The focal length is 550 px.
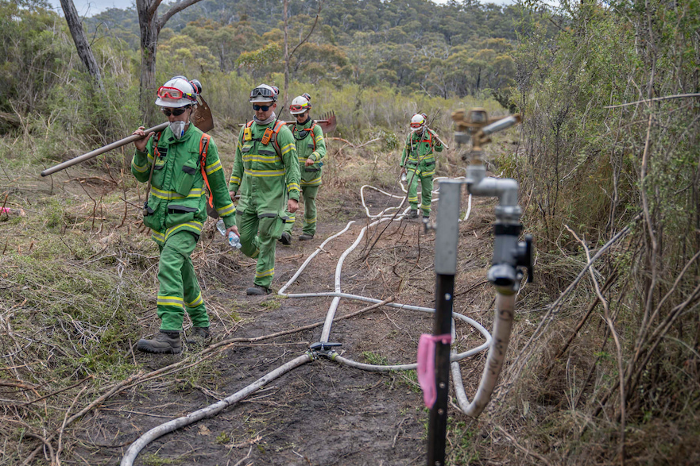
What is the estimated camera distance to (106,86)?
33.2 ft

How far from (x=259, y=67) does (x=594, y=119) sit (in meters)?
16.1

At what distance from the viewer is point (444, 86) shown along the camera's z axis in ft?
113

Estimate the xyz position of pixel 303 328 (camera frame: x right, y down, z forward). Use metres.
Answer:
(-0.40, 0.81, 4.71)

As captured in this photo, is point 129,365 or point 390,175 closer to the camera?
point 129,365

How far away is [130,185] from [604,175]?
723 centimetres

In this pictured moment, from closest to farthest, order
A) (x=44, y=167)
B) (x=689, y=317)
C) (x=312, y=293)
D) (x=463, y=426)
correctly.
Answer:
(x=689, y=317) < (x=463, y=426) < (x=312, y=293) < (x=44, y=167)

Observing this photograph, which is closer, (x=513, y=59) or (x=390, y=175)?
(x=513, y=59)

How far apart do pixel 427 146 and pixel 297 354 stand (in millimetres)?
6047

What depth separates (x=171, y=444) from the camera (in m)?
3.16

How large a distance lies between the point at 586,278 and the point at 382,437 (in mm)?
1864

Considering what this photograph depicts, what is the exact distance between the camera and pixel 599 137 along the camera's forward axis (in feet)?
11.3

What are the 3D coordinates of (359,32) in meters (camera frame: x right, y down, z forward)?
(0.86, -18.30, 50.33)

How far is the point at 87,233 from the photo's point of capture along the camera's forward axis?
6.36 metres

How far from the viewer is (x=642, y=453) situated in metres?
2.21

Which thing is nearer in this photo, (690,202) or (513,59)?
(690,202)

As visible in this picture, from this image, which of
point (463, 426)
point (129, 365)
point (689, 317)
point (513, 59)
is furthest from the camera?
point (513, 59)

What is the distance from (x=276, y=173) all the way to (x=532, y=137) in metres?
2.73

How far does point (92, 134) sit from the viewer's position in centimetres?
1013

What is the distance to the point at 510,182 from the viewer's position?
199 cm

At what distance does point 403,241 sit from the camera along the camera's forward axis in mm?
7690

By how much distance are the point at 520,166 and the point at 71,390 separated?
5111 millimetres

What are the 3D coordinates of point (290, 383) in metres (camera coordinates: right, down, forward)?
(-0.42, 1.06, 3.89)
